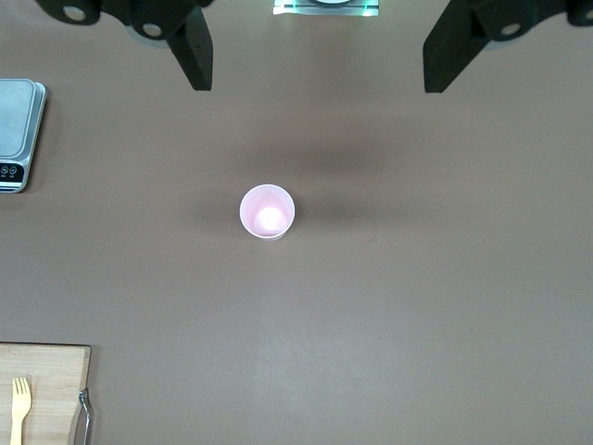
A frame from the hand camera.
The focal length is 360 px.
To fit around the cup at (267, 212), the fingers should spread 8.1 centimeters.
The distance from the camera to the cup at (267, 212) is 55.9 centimeters.
